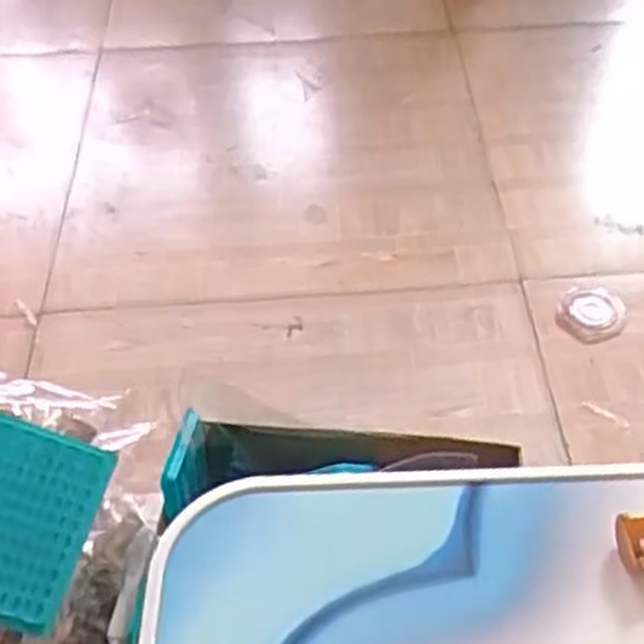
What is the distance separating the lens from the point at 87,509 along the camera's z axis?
2.114 ft

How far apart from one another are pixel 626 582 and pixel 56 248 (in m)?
0.979

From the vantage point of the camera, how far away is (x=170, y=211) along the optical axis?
126.8 centimetres

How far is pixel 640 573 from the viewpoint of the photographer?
13.01 inches

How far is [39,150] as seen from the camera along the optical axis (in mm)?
1455

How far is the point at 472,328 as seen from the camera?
1093 mm

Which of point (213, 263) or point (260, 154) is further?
point (260, 154)

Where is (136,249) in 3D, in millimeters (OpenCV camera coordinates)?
(-242, -94, 1202)

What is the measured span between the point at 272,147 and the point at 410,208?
11.04 inches

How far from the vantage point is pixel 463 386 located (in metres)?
1.087

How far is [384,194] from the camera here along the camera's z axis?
47.96 inches

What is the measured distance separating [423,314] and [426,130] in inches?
12.77

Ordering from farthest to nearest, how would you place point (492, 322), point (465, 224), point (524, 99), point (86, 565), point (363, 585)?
point (524, 99)
point (465, 224)
point (492, 322)
point (86, 565)
point (363, 585)

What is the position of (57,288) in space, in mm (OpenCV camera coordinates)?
(-327, -42, 1150)

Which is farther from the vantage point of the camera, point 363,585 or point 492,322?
point 492,322

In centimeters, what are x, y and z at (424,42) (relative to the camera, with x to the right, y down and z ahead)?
(16.4, -44.7, 144.2)

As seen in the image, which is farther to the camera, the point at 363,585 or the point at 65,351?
the point at 65,351

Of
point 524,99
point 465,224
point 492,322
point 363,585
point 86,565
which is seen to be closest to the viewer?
point 363,585

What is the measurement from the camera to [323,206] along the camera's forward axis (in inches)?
48.24

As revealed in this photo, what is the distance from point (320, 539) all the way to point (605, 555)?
0.348 feet

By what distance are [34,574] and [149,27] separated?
1.173 metres

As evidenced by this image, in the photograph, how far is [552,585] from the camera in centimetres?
32.9

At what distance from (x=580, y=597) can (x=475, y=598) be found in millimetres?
38
